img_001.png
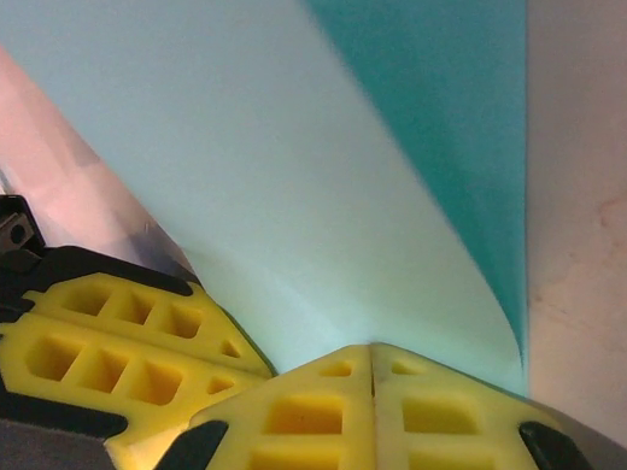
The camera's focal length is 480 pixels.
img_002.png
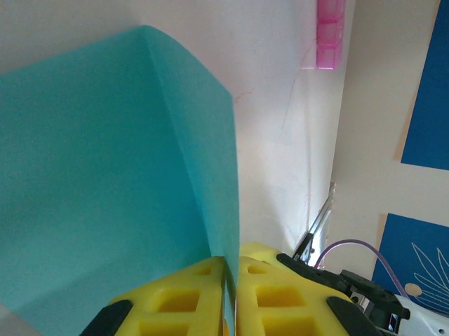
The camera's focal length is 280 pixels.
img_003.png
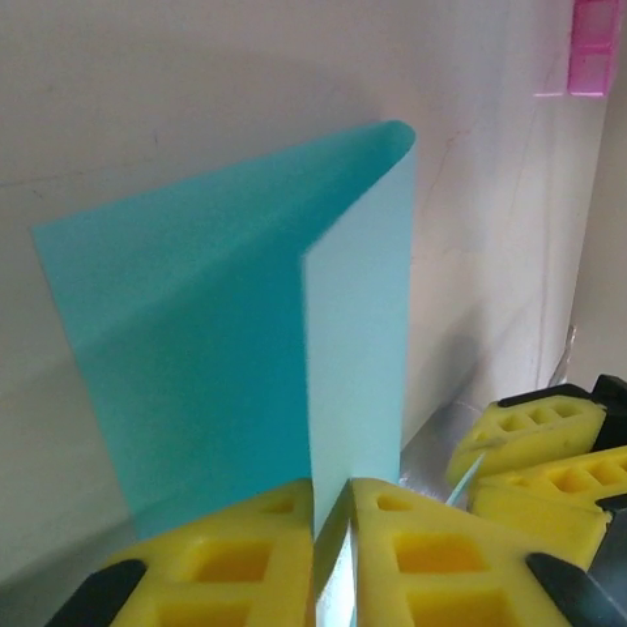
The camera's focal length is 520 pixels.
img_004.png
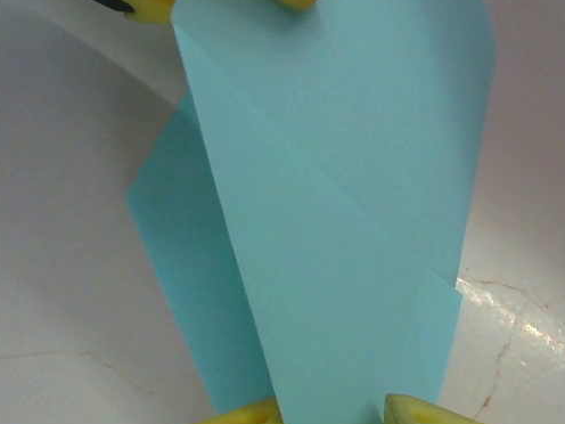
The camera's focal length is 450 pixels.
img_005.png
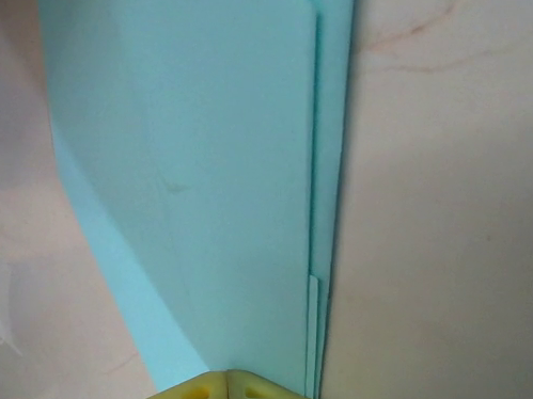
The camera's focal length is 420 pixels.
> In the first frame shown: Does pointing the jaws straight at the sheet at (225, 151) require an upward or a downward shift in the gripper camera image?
Up.
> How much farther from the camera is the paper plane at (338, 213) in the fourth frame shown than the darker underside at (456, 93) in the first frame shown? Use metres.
0.058 metres.
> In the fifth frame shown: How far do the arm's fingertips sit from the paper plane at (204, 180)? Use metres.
Roughly 0.048 metres.
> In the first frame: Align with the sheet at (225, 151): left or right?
Left.
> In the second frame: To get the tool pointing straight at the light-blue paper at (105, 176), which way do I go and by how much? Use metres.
Left 0.052 metres, up 0.019 metres.
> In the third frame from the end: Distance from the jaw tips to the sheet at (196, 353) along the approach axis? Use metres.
Roughly 0.014 metres.
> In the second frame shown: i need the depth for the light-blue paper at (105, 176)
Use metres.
Roughly 0.116 metres.
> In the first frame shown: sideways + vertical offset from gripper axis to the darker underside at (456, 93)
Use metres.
Right 0.010 metres, up 0.057 metres.
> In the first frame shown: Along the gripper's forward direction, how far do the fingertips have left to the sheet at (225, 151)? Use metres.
Roughly 0.027 metres.
